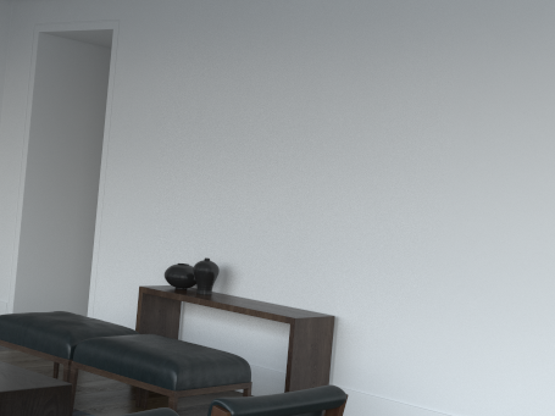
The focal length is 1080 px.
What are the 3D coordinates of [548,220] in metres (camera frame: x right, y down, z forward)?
(1.43, 0.06, 5.82)

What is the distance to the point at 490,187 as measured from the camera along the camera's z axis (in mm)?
6041

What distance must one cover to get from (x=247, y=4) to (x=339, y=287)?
6.69ft

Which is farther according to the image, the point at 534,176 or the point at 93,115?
the point at 93,115

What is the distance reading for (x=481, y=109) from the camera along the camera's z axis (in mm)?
6093

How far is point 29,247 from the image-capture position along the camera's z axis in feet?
29.3

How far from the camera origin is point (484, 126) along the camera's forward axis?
19.9 feet

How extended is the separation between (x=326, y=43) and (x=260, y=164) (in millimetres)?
921

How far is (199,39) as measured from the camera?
7.56 m

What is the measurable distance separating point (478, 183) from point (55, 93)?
4232 mm

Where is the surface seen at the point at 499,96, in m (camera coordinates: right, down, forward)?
(1.23, -0.62, 6.02)

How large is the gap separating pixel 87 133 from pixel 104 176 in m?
1.22

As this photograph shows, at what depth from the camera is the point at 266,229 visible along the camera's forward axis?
7092mm

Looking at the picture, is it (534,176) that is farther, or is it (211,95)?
(211,95)

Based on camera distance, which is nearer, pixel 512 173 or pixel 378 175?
pixel 512 173

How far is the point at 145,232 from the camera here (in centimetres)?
784

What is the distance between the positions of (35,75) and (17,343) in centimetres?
316

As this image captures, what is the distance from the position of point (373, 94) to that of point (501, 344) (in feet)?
5.47

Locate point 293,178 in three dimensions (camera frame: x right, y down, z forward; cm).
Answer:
(10, -19, 696)

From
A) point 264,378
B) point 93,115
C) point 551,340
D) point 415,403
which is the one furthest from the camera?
point 93,115

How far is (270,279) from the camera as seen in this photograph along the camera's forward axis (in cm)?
706

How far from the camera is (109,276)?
8.08 meters

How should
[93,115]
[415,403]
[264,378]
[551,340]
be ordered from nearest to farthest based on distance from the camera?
[551,340]
[415,403]
[264,378]
[93,115]
